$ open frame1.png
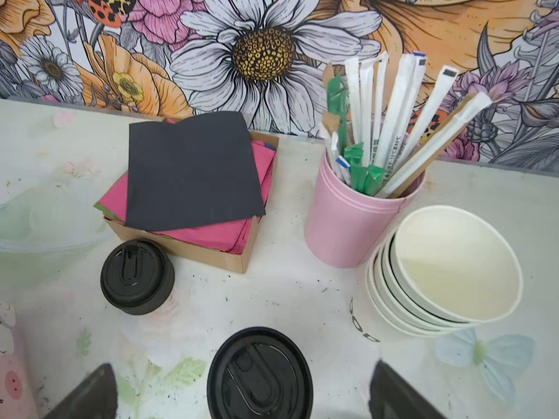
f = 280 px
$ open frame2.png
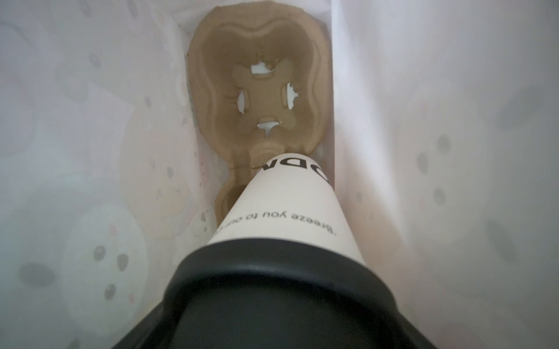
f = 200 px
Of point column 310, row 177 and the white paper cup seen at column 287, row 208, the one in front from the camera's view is the white paper cup seen at column 287, row 208.
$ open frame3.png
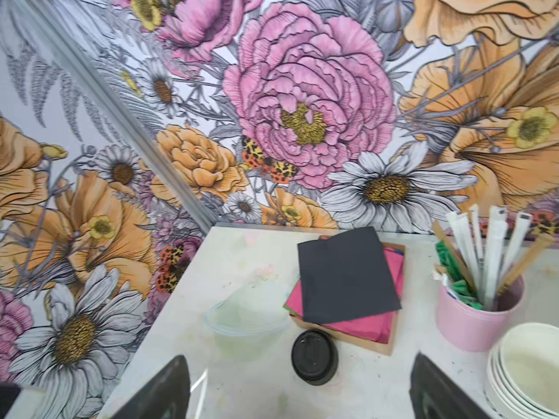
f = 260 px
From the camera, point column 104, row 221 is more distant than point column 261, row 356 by 12.2 centimetres.
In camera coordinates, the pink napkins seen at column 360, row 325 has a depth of 47.3 centimetres.
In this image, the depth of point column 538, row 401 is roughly 25.3 centimetres.
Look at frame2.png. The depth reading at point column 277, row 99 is 19.0 centimetres.
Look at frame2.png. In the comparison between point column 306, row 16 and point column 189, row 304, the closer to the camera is point column 189, row 304.
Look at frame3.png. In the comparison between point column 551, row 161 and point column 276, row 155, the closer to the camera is point column 551, row 161.
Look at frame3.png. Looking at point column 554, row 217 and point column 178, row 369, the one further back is point column 554, row 217.
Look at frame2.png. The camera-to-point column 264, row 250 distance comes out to 6.2 centimetres.
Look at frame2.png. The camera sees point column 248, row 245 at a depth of 6.4 centimetres.
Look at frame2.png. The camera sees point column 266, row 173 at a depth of 12.3 centimetres.
